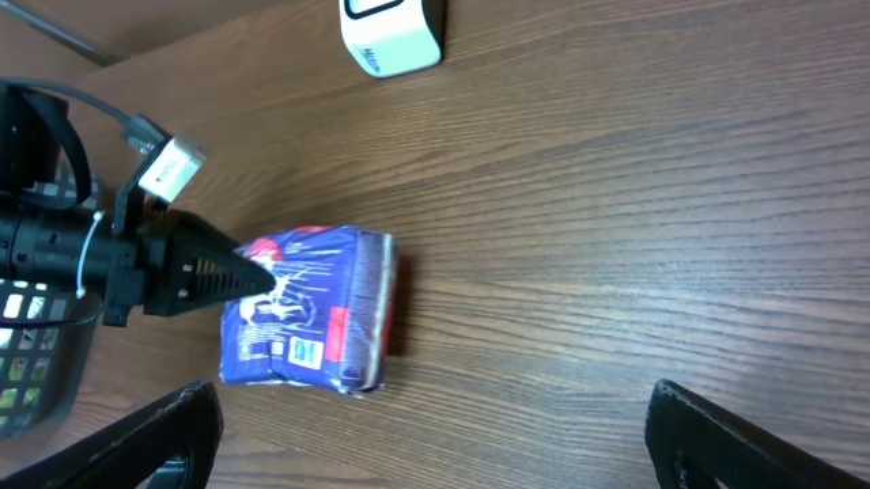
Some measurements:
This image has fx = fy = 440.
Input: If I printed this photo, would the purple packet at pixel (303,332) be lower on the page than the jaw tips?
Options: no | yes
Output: no
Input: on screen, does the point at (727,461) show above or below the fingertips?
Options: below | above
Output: below
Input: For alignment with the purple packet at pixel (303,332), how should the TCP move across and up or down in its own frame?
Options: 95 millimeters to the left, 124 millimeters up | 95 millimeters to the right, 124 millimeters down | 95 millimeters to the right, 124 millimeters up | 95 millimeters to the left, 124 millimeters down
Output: 95 millimeters to the left, 124 millimeters down
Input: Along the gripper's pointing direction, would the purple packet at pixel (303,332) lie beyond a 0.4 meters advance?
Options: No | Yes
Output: No
